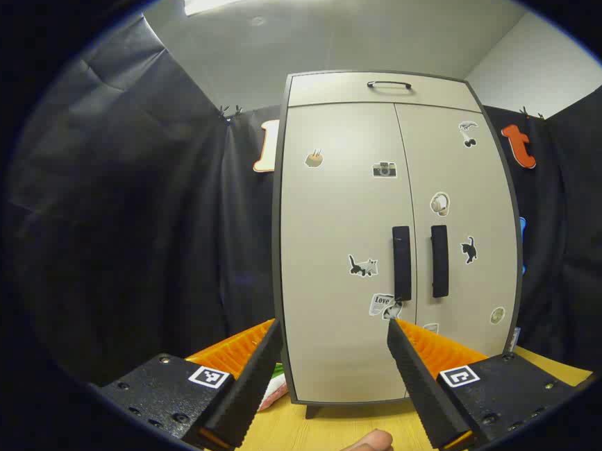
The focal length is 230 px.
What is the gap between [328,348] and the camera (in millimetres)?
368

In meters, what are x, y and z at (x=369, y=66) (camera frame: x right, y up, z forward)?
(0.583, 1.752, 1.544)

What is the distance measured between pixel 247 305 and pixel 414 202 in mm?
801

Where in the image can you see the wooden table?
[343,429]

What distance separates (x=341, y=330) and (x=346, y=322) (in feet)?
0.067

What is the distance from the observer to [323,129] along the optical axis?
435 millimetres

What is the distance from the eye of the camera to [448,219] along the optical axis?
1.170ft

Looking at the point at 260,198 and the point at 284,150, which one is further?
the point at 260,198

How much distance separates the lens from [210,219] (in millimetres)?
883

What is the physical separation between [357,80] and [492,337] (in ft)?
2.599

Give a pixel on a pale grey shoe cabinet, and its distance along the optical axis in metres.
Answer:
(343, 359), 0.358 metres

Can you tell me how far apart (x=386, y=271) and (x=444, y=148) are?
1.064 feet

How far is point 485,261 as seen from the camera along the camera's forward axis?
32.6cm

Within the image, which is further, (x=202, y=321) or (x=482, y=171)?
(x=202, y=321)

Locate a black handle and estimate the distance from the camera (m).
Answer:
(389,84), 0.429 m

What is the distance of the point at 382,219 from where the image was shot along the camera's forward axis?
1.254 ft

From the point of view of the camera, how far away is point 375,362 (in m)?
0.344

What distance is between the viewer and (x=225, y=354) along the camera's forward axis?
9.6 centimetres

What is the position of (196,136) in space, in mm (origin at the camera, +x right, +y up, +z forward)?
(-447, 411, 783)

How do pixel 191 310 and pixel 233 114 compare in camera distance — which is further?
pixel 233 114
